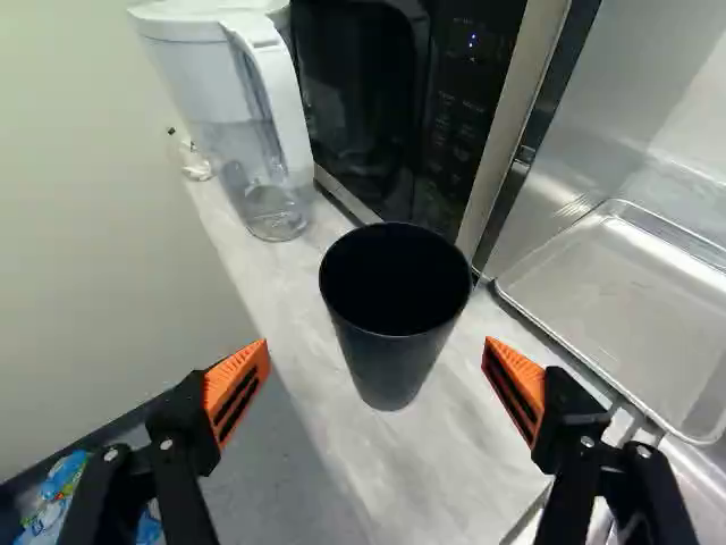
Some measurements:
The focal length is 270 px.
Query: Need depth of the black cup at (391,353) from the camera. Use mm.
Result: approximately 148 millimetres
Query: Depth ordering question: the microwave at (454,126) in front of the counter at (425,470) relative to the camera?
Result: yes
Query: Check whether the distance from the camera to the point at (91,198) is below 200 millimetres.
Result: no
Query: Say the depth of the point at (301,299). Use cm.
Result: approximately 35.3 centimetres
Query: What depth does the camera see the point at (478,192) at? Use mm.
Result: approximately 204 millimetres
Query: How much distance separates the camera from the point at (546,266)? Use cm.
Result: approximately 36.0 centimetres
